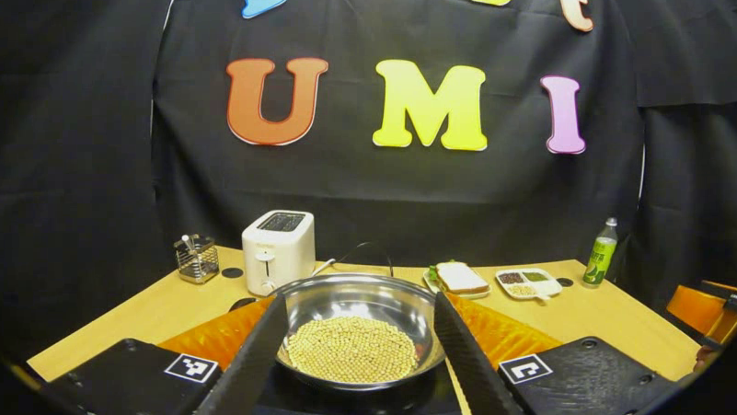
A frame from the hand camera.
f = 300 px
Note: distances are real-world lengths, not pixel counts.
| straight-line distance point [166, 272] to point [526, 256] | 113.3 cm |
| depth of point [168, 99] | 70.0 cm |
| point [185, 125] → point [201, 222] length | 33.9 cm |
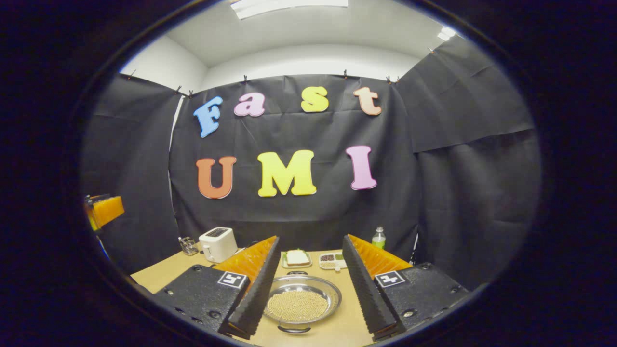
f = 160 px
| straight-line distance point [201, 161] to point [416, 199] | 151.3 cm |
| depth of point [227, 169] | 91.8 cm |
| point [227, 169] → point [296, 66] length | 127.3 cm |
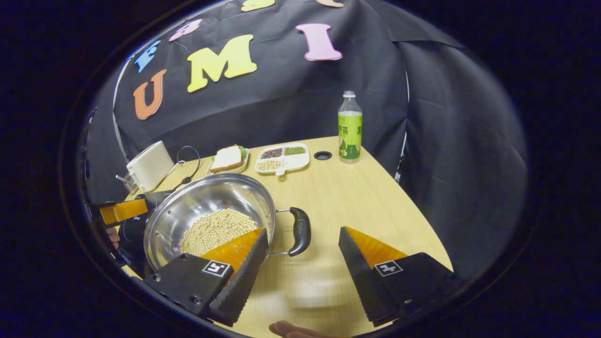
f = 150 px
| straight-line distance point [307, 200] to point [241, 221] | 14.2 cm |
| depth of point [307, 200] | 30.8 cm |
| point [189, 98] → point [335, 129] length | 76.4 cm |
